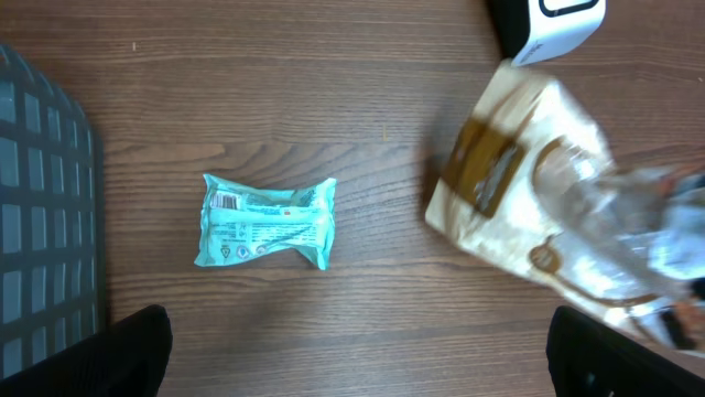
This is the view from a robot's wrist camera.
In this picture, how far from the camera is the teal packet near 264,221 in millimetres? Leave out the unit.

320

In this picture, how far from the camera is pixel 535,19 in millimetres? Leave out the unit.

344

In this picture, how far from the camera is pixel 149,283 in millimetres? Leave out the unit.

330

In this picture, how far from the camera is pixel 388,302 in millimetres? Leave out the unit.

364

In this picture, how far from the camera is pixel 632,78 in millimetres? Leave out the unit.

432

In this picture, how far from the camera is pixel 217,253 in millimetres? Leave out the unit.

326

